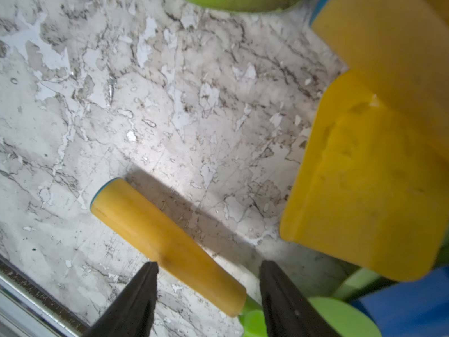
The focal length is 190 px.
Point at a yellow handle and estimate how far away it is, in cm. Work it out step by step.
Pixel: (119, 206)
Edge pixels: (100, 190), (242, 308)
Span in pixels = √((242 - 100)² + (308 - 190)²) = 185 px
Real span ≈ 10.2 cm
Depth = focal length · real span / span in pixels = 190 · 10.2 / 185 = 10.5 cm
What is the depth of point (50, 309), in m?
0.176
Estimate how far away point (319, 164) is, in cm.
9.5
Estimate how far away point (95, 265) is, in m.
0.154
